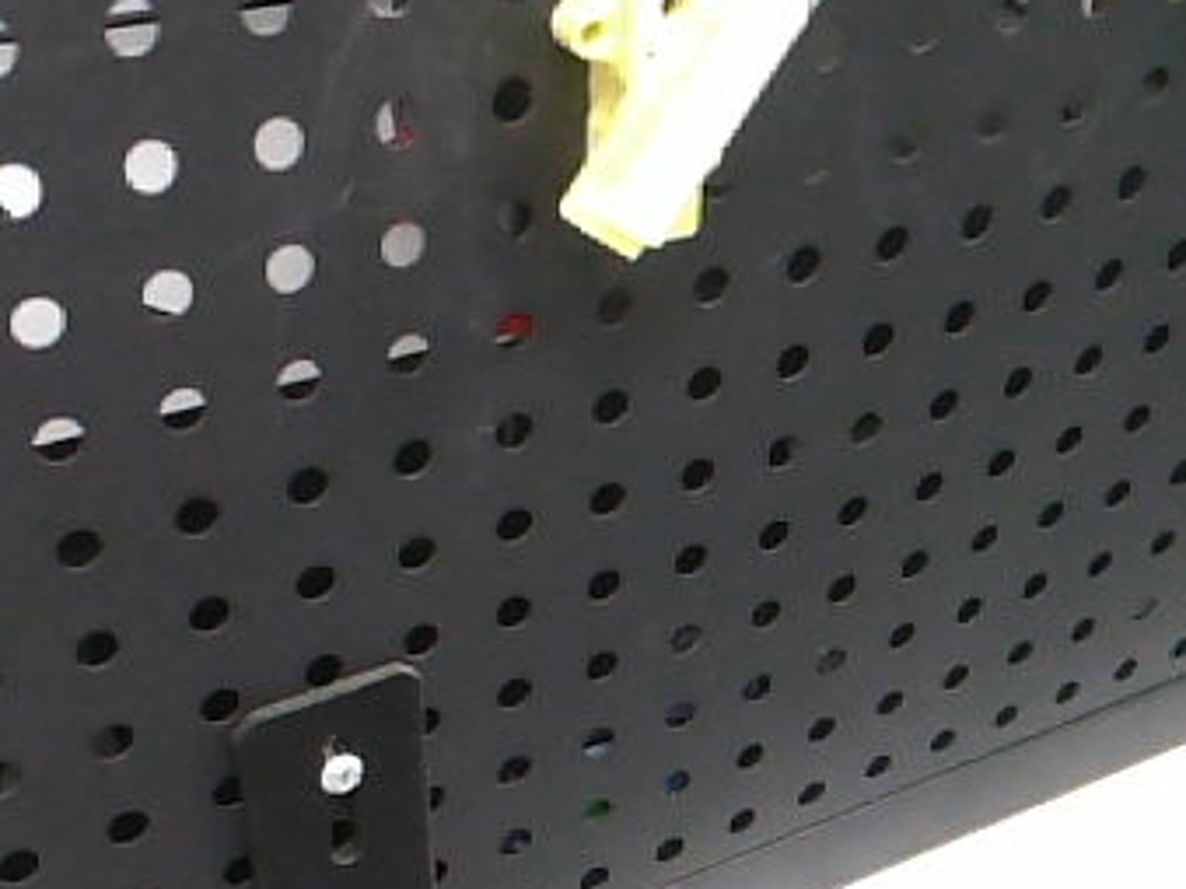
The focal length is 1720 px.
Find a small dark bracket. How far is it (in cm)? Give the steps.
Pixel: (330, 757)
Endpoints: (245, 820), (425, 796)
Apparent size = sqrt((425 - 245)^2 + (820 - 796)^2) = 182 px
Actual size: about 2.9 cm
Distance = focal length * actual size / apparent size = 1720 * 2.9 / 182 = 27.4 cm
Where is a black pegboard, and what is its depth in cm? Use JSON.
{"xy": [1086, 355], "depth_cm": 30.0}
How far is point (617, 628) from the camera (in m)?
0.276
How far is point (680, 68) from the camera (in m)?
0.214
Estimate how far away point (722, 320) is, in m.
0.255
